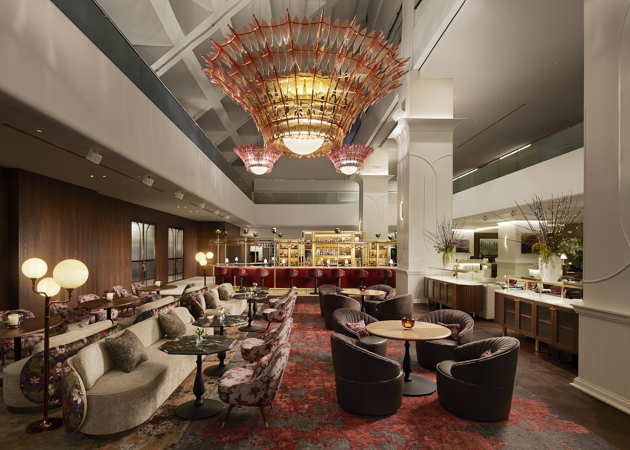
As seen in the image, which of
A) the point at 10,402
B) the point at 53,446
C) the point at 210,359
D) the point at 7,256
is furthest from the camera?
the point at 7,256

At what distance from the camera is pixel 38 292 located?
159 inches

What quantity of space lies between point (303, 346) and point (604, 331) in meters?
4.24

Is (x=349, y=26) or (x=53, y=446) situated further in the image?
(x=349, y=26)

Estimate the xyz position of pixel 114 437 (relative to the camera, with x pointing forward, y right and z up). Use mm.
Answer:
(3324, -1827, -1932)

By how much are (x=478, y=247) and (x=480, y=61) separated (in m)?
17.1

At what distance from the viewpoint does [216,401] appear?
4.07 metres

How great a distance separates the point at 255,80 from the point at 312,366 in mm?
4083

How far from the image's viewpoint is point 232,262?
70.2ft

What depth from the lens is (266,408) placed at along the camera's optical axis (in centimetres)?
396

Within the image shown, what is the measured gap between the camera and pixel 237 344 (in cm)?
658

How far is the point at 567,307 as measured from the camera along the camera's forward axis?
17.0 feet

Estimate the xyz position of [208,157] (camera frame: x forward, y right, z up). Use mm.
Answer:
(11211, -3287, 2059)

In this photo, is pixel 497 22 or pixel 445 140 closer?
pixel 497 22

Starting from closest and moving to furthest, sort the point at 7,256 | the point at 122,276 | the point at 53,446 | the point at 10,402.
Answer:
the point at 53,446, the point at 10,402, the point at 7,256, the point at 122,276

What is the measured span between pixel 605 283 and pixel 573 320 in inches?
43.3

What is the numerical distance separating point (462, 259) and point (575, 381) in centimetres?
1936

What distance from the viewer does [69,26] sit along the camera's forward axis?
434 cm

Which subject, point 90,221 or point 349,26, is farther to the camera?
point 90,221

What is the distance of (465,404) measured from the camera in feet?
12.0

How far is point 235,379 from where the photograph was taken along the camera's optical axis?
3770 millimetres

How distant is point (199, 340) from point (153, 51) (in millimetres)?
9235

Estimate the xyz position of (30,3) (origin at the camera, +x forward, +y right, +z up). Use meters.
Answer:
(3.68, -2.88, 2.23)
